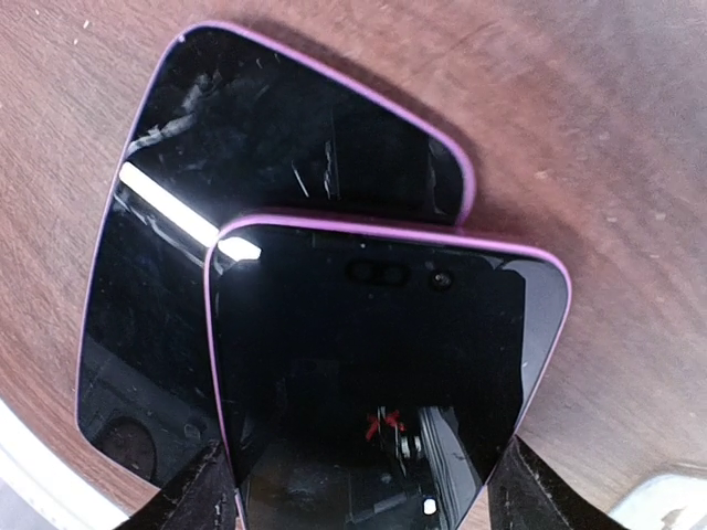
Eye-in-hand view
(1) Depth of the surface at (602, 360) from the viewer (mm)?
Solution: ~84 millimetres.
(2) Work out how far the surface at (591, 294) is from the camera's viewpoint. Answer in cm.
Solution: ~7.9 centimetres.
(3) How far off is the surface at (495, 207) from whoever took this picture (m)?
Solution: ~0.075 metres.
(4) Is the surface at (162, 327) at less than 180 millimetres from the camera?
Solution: Yes.
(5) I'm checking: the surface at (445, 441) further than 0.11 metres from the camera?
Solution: No.
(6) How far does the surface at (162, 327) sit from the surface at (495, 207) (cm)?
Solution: ~8.6 centimetres.
